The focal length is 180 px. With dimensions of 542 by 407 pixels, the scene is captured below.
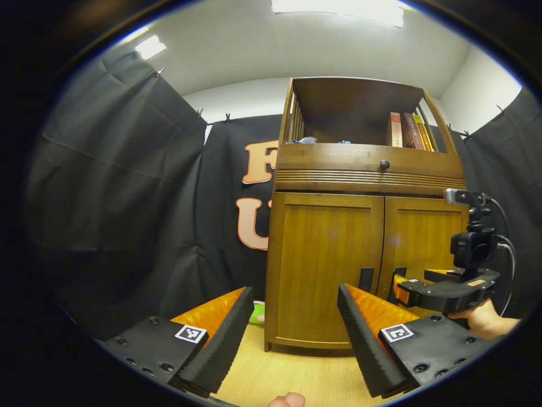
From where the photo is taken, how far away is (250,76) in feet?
6.366

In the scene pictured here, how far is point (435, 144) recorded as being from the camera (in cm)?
42.7

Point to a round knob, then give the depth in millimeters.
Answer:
(384, 165), 374 millimeters

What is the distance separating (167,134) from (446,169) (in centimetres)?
124.9

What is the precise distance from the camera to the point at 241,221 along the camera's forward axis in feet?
3.406

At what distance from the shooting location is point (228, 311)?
104 mm

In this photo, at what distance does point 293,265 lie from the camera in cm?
41.8

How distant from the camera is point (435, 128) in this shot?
2.006 ft

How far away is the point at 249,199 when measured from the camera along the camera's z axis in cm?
103.7

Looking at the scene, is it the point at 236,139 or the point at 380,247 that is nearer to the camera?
the point at 380,247

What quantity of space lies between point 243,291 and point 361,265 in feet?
1.125

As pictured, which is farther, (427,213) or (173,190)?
(173,190)

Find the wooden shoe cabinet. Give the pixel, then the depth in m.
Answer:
(367, 249), 0.373 m

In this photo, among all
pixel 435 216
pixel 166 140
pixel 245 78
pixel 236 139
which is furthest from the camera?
pixel 245 78

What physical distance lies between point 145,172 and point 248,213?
24.64 inches

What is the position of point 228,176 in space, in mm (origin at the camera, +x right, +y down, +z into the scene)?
(-275, -193, 1125)

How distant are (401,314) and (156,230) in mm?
965

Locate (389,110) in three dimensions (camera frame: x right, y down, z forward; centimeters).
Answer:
(54.2, -51.2, 61.2)

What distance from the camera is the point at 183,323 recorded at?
0.259 ft
